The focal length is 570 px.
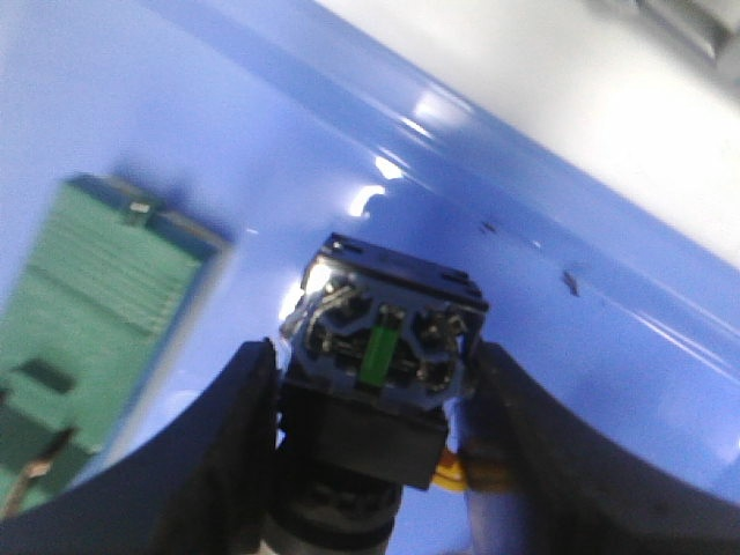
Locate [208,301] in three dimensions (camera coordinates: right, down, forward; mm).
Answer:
(-56, 17, 195)

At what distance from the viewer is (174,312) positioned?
0.543ft

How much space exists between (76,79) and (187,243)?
6.9 centimetres

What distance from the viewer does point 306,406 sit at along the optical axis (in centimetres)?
10.8

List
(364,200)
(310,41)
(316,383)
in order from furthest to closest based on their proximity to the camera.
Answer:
(364,200), (310,41), (316,383)

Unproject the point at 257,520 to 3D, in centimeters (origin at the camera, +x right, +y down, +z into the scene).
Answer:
(-2.1, 4.9, 10.4)

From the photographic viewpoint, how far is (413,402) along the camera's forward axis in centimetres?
10.9

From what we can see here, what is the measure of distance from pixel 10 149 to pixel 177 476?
0.169 metres

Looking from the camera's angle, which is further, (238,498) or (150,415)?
(150,415)

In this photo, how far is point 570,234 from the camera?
166 mm

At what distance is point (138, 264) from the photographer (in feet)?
0.545

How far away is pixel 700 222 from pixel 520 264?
0.053 meters

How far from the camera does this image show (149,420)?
0.204 m

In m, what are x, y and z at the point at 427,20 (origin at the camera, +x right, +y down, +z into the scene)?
(0.017, -0.070, 0.171)

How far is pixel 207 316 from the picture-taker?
19.6 centimetres

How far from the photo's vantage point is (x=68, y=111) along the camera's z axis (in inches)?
7.33

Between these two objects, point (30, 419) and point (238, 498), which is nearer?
point (238, 498)

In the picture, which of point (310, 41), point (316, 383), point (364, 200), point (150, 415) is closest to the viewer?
point (316, 383)

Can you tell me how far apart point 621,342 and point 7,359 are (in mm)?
190

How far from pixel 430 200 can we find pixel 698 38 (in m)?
0.084

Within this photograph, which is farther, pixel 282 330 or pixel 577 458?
pixel 282 330

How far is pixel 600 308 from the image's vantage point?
0.181m
